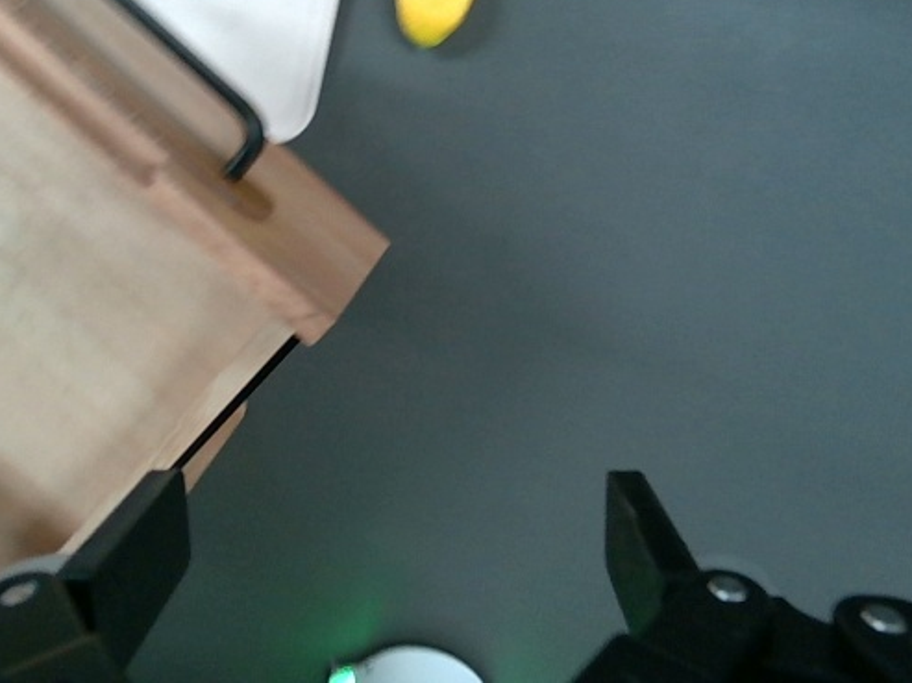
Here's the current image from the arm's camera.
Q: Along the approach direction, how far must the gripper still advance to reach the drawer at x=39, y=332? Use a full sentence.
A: In the gripper's forward direction, the gap from the tips to the drawer at x=39, y=332 measures 218 mm.
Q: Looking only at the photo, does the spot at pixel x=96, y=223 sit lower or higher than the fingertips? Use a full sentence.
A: In the photo, the spot at pixel x=96, y=223 appears higher than the fingertips.
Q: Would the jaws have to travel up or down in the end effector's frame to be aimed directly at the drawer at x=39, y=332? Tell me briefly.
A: It's down.
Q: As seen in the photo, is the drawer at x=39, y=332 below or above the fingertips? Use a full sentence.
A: The drawer at x=39, y=332 appears above the fingertips in the photo.
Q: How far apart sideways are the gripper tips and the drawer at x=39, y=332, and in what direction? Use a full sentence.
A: Seen from the wrist camera, the drawer at x=39, y=332 is offset from the fingertips by 200 mm left.
